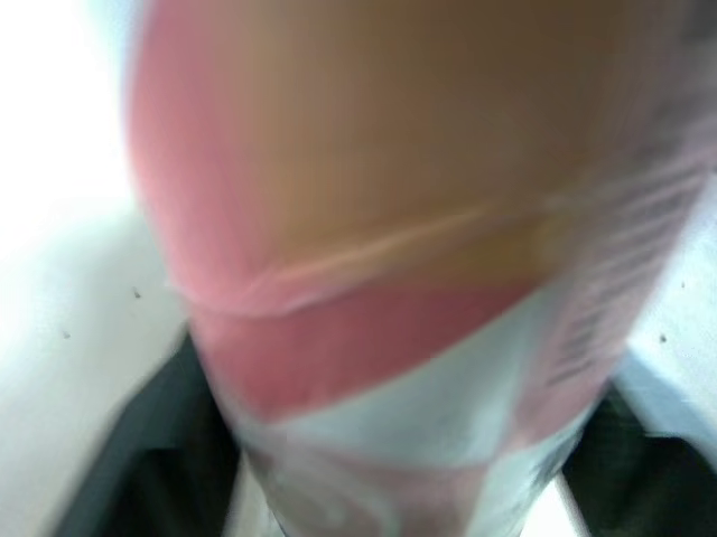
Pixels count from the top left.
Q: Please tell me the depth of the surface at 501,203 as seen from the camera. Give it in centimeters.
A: That's 6.8cm.
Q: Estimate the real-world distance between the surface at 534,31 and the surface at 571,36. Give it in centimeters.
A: Close to 0.6cm.
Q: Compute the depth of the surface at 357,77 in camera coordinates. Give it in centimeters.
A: Estimated at 6.2cm.
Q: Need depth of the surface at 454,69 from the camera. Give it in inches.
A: About 2.4in from the camera.
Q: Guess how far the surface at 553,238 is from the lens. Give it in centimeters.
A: That's 7.4cm.
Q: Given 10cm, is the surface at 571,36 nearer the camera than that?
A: Yes.
